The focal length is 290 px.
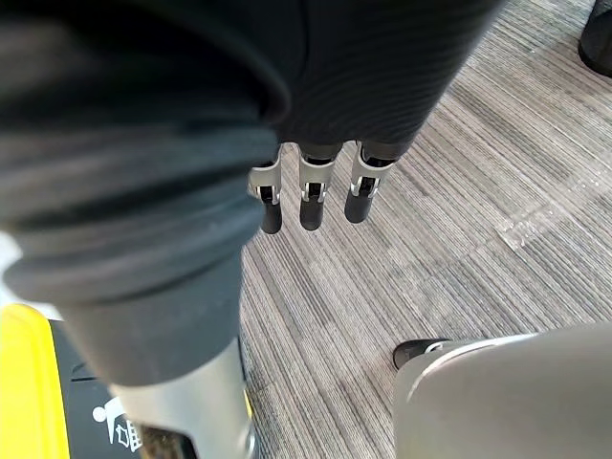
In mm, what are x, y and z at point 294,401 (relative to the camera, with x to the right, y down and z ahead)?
(-9, 320, 580)

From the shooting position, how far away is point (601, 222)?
469 millimetres

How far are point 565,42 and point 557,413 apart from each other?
2.714 ft

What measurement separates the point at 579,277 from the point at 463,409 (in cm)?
53.0

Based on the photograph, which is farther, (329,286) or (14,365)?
(329,286)

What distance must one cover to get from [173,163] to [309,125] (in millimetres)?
40

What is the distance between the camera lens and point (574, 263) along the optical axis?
469mm

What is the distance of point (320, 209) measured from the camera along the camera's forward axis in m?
0.166

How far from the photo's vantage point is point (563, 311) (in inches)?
18.01

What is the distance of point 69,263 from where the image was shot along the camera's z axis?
0.049 meters

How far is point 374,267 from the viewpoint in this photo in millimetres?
594

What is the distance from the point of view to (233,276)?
0.218ft

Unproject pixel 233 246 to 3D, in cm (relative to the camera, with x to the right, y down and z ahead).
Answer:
(-1.4, 0.1, 6.3)

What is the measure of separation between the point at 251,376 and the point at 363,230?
402 millimetres

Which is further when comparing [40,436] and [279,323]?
[279,323]

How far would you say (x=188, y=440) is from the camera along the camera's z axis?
0.222ft

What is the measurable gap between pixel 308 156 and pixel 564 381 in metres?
0.110

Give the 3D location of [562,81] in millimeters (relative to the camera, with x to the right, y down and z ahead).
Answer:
(519, -315, 556)

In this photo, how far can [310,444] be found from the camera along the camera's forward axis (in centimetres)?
54.6

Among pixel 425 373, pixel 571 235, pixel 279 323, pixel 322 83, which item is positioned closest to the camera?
pixel 322 83

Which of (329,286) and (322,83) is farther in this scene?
(329,286)

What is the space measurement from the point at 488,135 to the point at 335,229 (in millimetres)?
360

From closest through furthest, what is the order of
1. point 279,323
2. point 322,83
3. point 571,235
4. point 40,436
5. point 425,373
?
point 322,83, point 425,373, point 40,436, point 571,235, point 279,323
